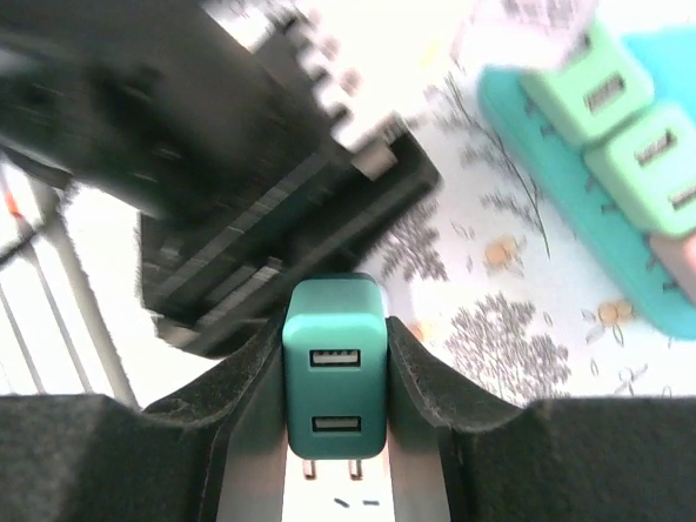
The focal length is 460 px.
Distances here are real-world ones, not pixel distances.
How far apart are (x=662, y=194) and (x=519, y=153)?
0.069 metres

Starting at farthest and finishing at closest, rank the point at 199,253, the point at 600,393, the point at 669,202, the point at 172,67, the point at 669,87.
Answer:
the point at 600,393 → the point at 669,87 → the point at 669,202 → the point at 199,253 → the point at 172,67

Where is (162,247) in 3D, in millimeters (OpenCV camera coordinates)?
(-56, -4, 140)

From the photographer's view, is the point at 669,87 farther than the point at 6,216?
No

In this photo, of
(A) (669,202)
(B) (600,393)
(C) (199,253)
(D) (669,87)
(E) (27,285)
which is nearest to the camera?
(C) (199,253)

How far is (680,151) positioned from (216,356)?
16.8 cm

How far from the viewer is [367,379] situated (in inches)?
3.58

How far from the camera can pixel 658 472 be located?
0.032 meters

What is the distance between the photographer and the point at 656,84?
0.184 meters

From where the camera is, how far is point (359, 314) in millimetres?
109

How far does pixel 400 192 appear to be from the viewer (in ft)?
0.422

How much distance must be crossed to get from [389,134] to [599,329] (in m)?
0.168

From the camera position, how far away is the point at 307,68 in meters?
0.131

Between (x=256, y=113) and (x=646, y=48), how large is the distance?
163 millimetres

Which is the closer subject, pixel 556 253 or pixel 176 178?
pixel 176 178

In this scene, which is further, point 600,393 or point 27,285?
point 27,285

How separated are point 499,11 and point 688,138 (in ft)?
0.265

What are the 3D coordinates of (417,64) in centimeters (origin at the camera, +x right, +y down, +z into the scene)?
(1.7, -4.9, 11.6)

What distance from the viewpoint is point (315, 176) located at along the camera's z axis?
11.8 centimetres

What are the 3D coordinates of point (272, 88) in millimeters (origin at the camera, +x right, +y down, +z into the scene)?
(-21, -47, 127)

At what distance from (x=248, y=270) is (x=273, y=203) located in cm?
2.7

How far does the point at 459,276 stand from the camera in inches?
9.37

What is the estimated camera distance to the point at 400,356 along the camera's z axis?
0.104 m
